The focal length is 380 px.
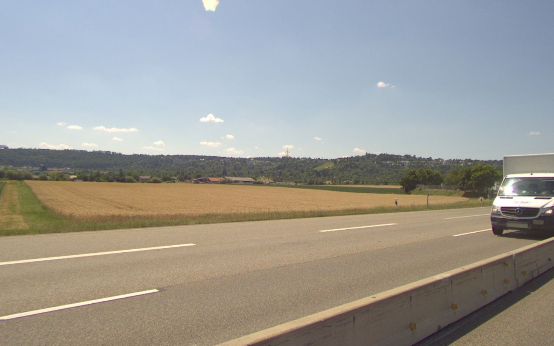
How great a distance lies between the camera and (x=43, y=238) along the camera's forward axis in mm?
10727

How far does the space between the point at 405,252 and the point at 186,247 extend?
18.2 feet

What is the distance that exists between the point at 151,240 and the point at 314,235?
5449 mm

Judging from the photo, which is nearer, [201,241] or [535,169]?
[201,241]

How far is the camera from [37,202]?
42.3m

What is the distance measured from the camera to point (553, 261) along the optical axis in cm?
794

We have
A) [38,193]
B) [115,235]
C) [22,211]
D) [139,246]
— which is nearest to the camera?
[139,246]

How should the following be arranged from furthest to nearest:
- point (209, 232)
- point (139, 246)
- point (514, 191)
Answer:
point (514, 191) > point (209, 232) > point (139, 246)

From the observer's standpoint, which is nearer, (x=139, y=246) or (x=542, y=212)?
(x=139, y=246)

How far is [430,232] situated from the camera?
14267 mm

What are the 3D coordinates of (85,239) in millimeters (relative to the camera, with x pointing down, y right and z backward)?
(1904, -5746, -10660)

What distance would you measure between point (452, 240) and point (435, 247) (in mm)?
1889

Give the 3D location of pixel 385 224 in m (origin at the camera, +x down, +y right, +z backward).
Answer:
(2.27, 4.85, -17.42)

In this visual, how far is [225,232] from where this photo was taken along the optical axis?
43.1ft

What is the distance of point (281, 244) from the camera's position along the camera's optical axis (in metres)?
10.7

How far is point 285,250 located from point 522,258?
486 centimetres

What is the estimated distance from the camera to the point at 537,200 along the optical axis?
1366cm

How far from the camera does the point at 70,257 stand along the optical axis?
7814mm

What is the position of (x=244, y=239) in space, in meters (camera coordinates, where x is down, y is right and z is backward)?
(1.98, -1.01, -11.49)

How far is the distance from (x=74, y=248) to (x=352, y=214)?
18.1 meters

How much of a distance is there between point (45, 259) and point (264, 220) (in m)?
12.1

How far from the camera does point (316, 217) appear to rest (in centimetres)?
2122

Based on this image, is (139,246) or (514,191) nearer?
(139,246)
